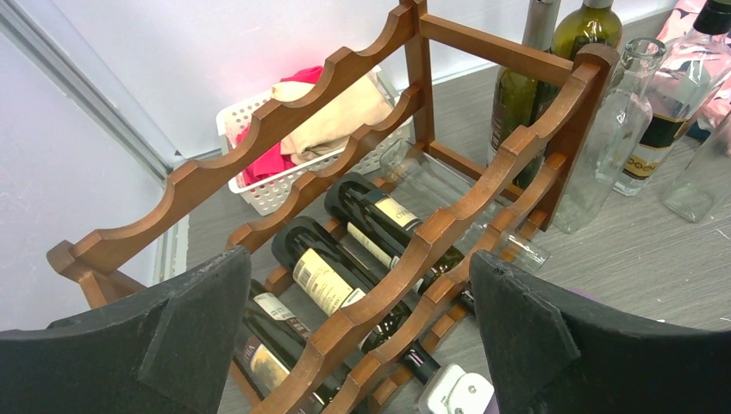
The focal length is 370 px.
- In the left-right direction, how far is the rack located at x=87, y=260 from the fingers?
- 22.0 cm to the left
- I need the approach-axis distance from the fingertips to the dark green wine bottle located at x=331, y=275.
- approximately 13.8 cm
- Question for the scene: gripper goes 20 cm ahead in its facing direction — is the rack located at x=87, y=260 still beyond it? (Y/N)
- N
- teleop check: sideways distance from claw to the dark green wine bottle located at x=331, y=275?
- 3.7 cm to the left
